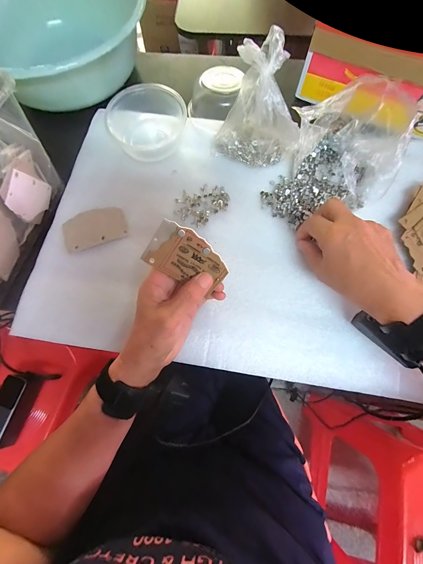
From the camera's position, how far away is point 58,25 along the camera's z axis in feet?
1.513

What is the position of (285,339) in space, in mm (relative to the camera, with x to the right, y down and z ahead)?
(88, 69, 306)

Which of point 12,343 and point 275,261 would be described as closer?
point 275,261

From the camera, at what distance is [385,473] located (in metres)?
0.544

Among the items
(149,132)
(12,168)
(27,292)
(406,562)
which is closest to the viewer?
(12,168)

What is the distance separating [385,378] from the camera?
0.295 metres

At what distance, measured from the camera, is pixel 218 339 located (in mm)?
308

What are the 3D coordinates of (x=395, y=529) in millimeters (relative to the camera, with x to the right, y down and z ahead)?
(351, 472, 486)

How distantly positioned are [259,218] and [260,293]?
0.110 metres

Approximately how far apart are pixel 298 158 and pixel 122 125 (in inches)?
10.28

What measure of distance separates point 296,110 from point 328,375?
318 mm

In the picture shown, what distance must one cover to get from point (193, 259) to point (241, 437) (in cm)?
28.2

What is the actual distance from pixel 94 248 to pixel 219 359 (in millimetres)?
221

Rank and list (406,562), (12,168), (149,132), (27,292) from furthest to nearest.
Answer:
(406,562) → (149,132) → (27,292) → (12,168)

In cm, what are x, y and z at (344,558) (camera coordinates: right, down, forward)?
(31.4, 65.2, 60.0)

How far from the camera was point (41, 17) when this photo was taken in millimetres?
442

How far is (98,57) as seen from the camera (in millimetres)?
369

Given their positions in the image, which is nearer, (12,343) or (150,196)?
(150,196)

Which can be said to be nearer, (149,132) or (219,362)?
(219,362)

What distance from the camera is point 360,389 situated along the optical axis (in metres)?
0.291

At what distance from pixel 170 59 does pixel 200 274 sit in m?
0.449

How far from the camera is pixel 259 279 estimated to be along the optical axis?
329mm

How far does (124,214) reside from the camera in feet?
1.174
